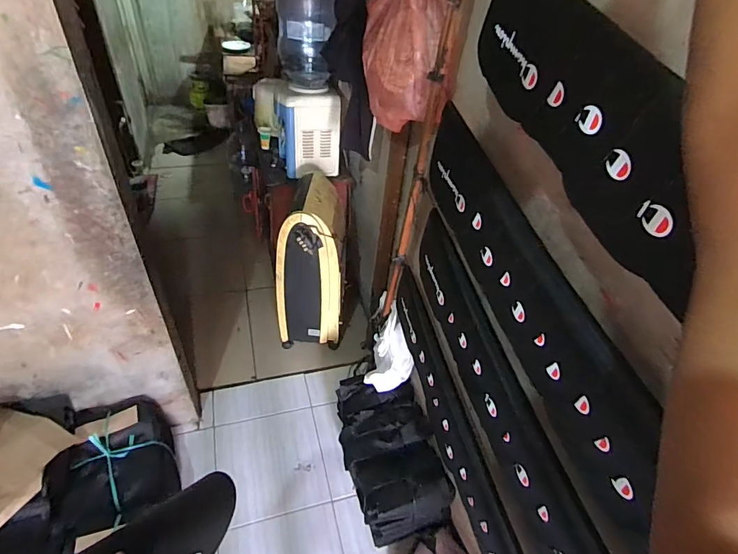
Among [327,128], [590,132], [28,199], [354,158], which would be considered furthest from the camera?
[354,158]

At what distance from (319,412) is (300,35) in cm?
148.6

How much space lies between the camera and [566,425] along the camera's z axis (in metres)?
0.667

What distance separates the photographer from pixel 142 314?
1272mm

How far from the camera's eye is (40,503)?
114.9cm

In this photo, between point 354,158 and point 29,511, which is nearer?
point 29,511

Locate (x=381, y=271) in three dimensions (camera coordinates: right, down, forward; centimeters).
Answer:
(4.9, -2.4, 171.5)

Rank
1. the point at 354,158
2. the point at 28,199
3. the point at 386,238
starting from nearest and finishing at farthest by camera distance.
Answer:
the point at 28,199 → the point at 386,238 → the point at 354,158

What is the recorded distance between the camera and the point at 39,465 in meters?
1.110

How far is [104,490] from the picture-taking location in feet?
4.010

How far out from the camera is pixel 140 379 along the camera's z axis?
1415 millimetres

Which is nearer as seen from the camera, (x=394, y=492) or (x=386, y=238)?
(x=394, y=492)

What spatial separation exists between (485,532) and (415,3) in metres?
1.251

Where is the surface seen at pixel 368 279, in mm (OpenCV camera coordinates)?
(-2, 12, 2136)

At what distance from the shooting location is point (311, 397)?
1806 mm

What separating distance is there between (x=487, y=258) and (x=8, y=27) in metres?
0.981

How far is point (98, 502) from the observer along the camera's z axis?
1.204 metres

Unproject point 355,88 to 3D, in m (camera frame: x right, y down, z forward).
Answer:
(-0.047, -0.653, 1.469)

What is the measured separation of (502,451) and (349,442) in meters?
0.756

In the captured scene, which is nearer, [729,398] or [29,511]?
[729,398]

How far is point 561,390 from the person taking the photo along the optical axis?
26.19 inches

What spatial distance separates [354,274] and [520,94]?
62.07 inches

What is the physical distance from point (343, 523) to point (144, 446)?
0.693 meters
